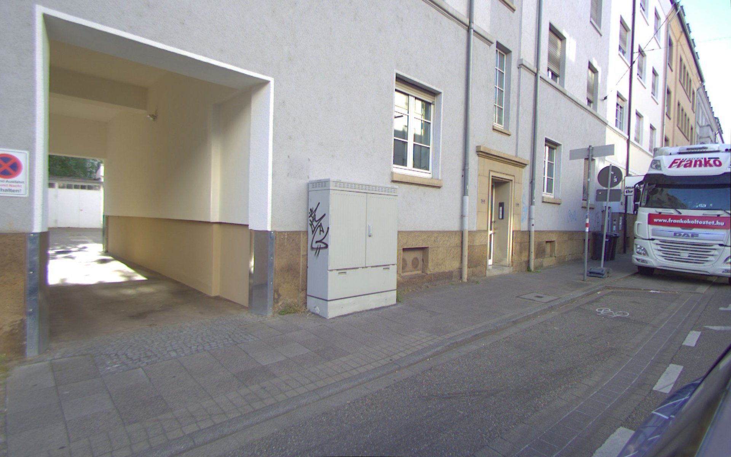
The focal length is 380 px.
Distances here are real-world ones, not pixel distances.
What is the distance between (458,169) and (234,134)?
4.73 metres

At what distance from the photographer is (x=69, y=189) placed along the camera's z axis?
23.9m

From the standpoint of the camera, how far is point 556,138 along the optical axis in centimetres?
1201

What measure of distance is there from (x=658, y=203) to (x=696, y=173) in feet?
3.59

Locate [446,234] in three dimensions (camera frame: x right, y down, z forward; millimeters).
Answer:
(1784, 205, 7860)

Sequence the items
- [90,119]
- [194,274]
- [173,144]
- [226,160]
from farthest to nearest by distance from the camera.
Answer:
[90,119] → [173,144] → [194,274] → [226,160]

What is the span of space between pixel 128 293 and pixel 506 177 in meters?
8.65

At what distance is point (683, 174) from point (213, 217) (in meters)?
11.9

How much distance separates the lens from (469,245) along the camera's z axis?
838 centimetres

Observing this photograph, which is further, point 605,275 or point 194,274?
point 605,275

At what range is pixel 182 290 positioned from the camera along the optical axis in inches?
259

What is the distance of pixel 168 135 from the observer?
778 centimetres

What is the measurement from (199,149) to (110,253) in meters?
7.69

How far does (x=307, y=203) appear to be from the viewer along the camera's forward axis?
552cm

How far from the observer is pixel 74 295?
5922 millimetres

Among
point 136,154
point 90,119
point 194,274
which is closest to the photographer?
point 194,274

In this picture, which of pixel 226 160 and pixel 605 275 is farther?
pixel 605 275

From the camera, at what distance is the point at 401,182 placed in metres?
6.89

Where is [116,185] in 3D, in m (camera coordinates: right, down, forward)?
(-7.38, -1.13, 11.42)

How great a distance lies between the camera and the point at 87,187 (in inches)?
961

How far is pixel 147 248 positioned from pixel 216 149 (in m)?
4.43

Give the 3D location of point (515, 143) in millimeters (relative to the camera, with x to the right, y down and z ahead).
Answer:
(4141, -2061, 10087)

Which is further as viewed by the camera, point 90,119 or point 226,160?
point 90,119
